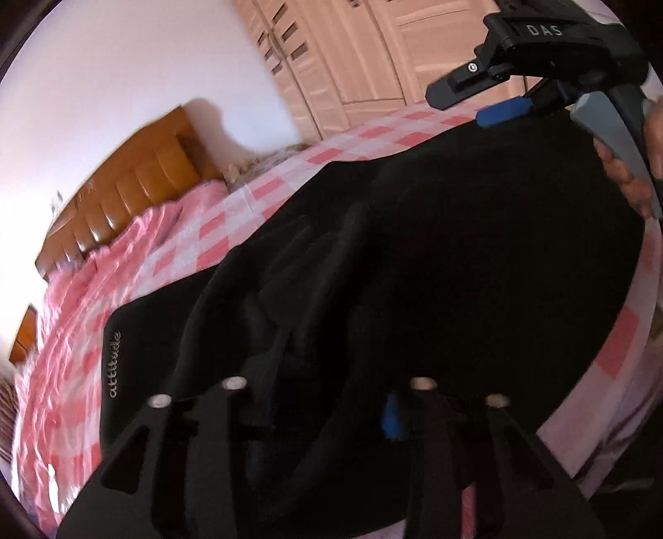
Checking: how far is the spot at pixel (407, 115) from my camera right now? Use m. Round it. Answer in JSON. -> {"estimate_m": 0.46}
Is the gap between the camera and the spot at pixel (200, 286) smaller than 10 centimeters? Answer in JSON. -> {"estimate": false}
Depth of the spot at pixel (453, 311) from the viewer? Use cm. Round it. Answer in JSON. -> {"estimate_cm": 13}
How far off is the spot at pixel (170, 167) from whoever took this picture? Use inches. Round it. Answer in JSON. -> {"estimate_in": 50}
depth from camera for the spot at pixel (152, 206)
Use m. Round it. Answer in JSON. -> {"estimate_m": 1.30}
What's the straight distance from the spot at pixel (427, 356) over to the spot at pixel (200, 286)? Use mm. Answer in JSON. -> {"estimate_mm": 165}
